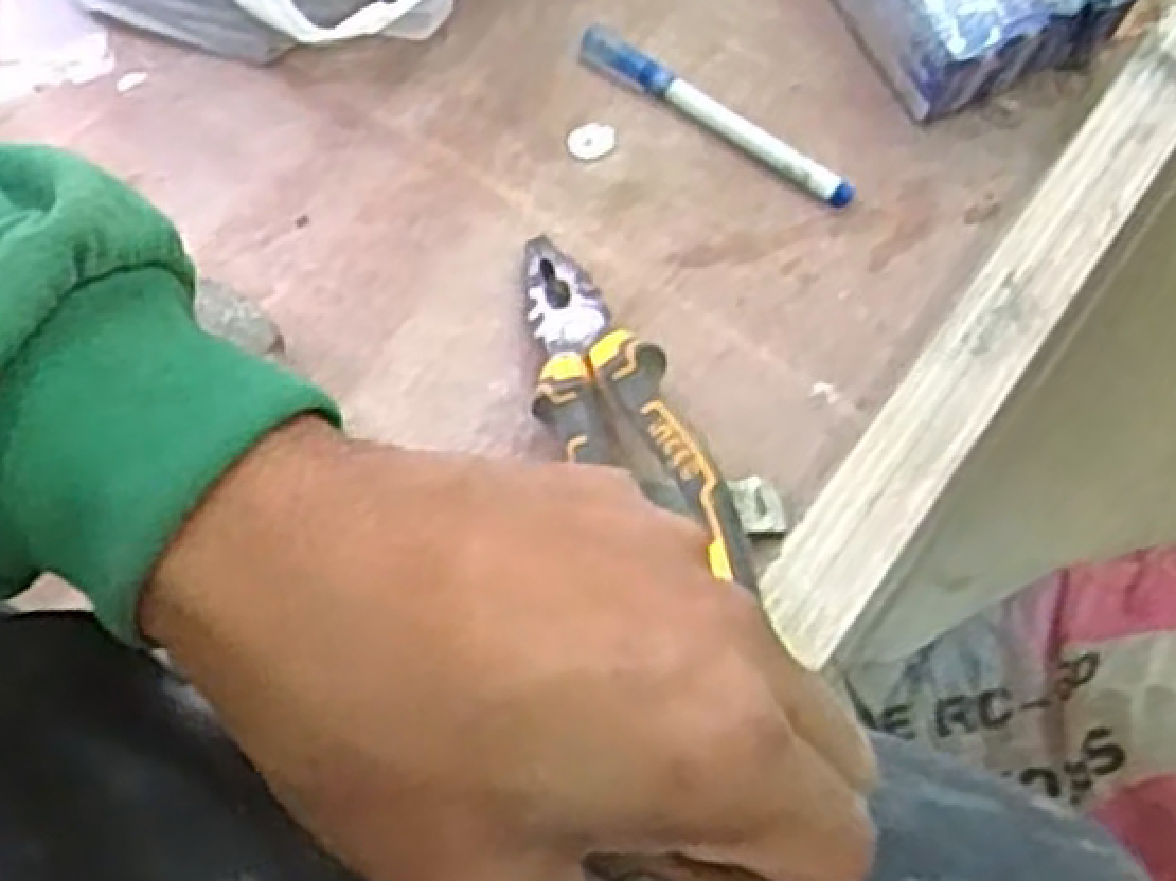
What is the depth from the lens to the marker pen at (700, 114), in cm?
65.0
